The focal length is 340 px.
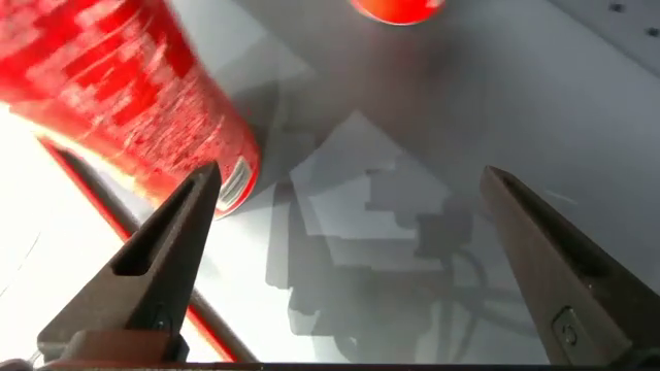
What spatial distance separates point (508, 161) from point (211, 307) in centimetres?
19.9

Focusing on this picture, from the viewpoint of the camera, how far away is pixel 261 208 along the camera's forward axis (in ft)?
0.66

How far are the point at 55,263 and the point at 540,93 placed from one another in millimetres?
314

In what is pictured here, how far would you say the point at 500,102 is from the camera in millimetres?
224

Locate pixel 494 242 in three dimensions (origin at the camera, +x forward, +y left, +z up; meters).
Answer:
(0.201, -0.099, -0.034)

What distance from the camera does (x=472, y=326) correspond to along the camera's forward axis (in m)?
0.19

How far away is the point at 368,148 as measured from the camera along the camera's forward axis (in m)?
0.21

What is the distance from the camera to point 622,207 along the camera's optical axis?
0.21 m

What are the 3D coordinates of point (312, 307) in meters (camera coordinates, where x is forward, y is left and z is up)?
(0.187, 0.009, -0.067)

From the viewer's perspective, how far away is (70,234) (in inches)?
7.41

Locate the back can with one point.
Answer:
(398, 7)

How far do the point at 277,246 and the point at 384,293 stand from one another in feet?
0.22

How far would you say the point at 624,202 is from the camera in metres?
0.21

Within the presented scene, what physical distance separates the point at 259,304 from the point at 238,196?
0.06m

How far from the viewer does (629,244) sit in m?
0.20
